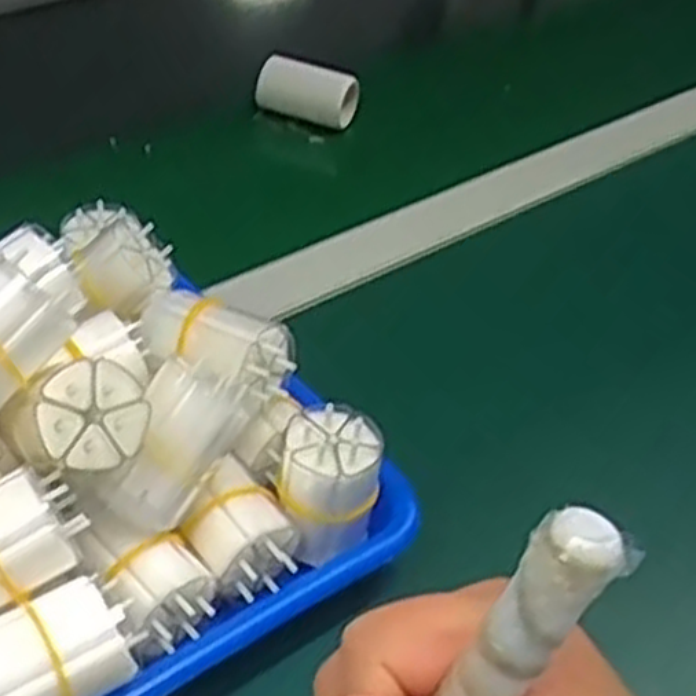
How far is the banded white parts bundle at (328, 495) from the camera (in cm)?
42.3
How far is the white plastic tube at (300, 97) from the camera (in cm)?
72.9
